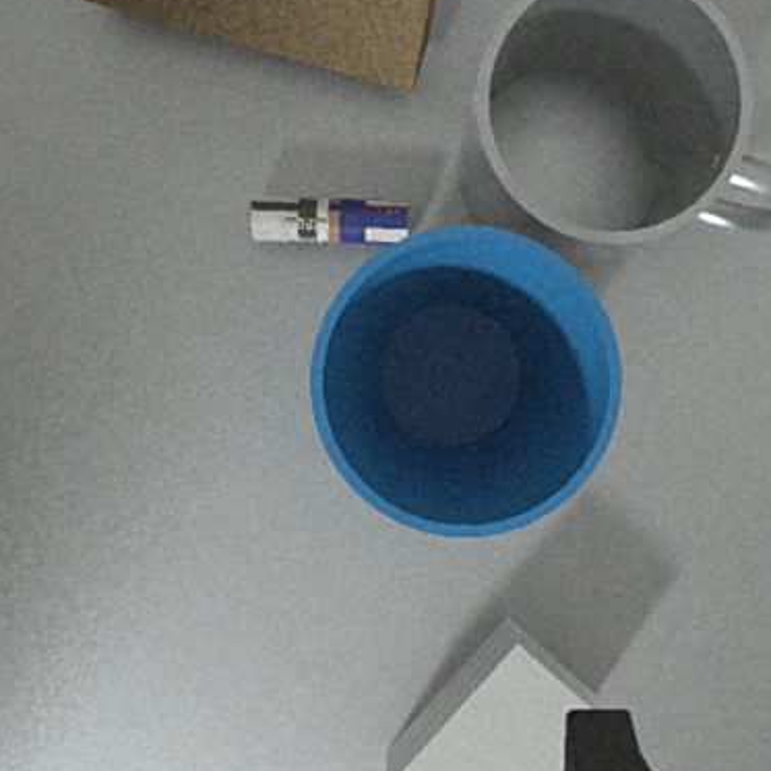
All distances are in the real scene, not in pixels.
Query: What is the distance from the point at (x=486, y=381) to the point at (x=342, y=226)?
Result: 6.9 cm
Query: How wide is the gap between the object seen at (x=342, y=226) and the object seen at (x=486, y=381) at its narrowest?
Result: 1.7 cm
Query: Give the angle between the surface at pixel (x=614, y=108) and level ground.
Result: 0°
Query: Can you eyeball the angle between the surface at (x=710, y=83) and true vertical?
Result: 0°
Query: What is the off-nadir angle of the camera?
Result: 2°
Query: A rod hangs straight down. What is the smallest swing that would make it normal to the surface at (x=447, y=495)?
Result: 83°
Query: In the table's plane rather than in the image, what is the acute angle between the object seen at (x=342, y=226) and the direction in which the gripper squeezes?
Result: 2°
